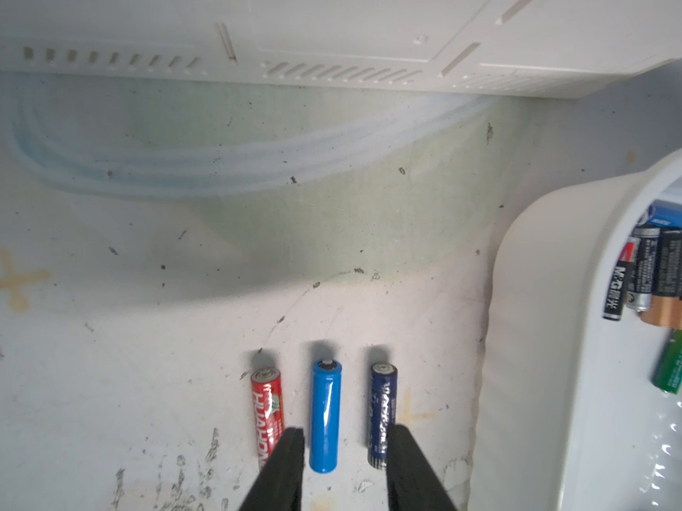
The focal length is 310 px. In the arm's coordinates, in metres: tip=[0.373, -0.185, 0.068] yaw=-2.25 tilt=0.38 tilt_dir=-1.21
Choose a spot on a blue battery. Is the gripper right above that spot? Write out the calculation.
Blue battery: pixel (325, 414)
Going straight down, the gripper lands at: (323, 348)
Offset right in the picture ≈ -0.001 m
Offset up in the picture ≈ -0.026 m
Picture right, in the arm's axes = (cos(yaw), sin(yaw)) = (cos(-2.25), sin(-2.25)) = (-0.628, -0.778)
Picture up, in the arm's axes = (-sin(yaw), cos(yaw)) = (0.778, -0.628)
Move = offset right × picture right + offset up × picture up = -0.001 × (-0.628, -0.778) + (-0.026) × (0.778, -0.628) = (-0.020, 0.017) m
Target = tip + move = (0.373, -0.185) + (-0.020, 0.017) = (0.353, -0.168) m
Distance to move = √((-0.020)² + 0.017²) = 0.026 m
Lined up (within 0.02 m)? 0.026 ≥ 0.02, so no
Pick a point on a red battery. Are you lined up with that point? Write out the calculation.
Red battery: pixel (267, 405)
Going straight down, the gripper lands at: (323, 348)
Offset right in the picture ≈ -0.026 m
Offset up in the picture ≈ -0.019 m
Picture right, in the arm's axes = (cos(yaw), sin(yaw)) = (cos(-2.25), sin(-2.25)) = (-0.628, -0.778)
Picture up, in the arm's axes = (-sin(yaw), cos(yaw)) = (0.778, -0.628)
Move = offset right × picture right + offset up × picture up = -0.026 × (-0.628, -0.778) + (-0.019) × (0.778, -0.628) = (0.002, 0.032) m
Target = tip + move = (0.373, -0.185) + (0.002, 0.032) = (0.375, -0.153) m
Distance to move = √(0.002² + 0.032²) = 0.032 m
Lined up (within 0.02 m)? 0.032 ≥ 0.02, so no
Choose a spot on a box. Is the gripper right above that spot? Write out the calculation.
Box: pixel (532, 319)
Going straight down, the gripper lands at: (323, 348)
Offset right in the picture ≈ 0.077 m
Offset up in the picture ≈ 0.022 m
Picture right, in the arm's axes = (cos(yaw), sin(yaw)) = (cos(-2.25), sin(-2.25)) = (-0.628, -0.778)
Picture up, in the arm's axes = (-sin(yaw), cos(yaw)) = (0.778, -0.628)
Move = offset right × picture right + offset up × picture up = 0.077 × (-0.628, -0.778) + 0.022 × (0.778, -0.628) = (-0.031, -0.074) m
Target = tip + move = (0.373, -0.185) + (-0.031, -0.074) = (0.342, -0.259) m
Distance to move = √((-0.031)² + (-0.074)²) = 0.080 m
Lined up (within 0.02 m)? 0.080 ≥ 0.02, so no
